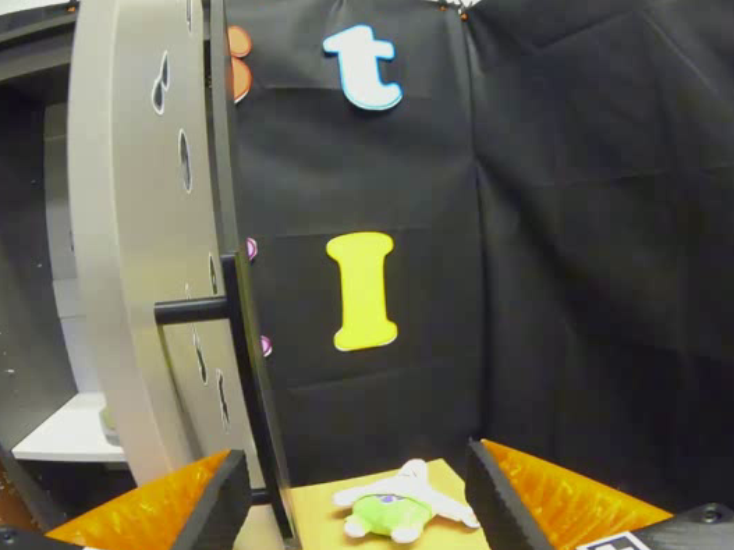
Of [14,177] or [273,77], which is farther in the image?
[273,77]

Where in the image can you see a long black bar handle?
(248, 371)

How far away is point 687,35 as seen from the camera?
572mm

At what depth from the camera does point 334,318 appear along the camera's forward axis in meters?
1.094

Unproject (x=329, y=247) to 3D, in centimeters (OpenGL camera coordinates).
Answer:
(-8.9, 7.6, -108.1)

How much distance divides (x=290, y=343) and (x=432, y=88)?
0.872 metres

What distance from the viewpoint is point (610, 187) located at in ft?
2.805

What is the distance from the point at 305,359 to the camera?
1.072 metres

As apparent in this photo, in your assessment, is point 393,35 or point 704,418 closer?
point 704,418

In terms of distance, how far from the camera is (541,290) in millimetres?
1097

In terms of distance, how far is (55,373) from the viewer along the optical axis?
0.632 meters

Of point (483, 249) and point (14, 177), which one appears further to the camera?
point (483, 249)

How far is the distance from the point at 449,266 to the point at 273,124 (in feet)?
2.011

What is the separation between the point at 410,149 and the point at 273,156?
36.1 cm

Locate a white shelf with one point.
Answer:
(70, 433)

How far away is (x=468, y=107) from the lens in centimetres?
121.7

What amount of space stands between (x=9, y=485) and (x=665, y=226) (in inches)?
51.40

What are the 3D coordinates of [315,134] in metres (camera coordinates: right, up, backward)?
(-0.124, 0.392, -1.056)

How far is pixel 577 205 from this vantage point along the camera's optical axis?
95.2cm
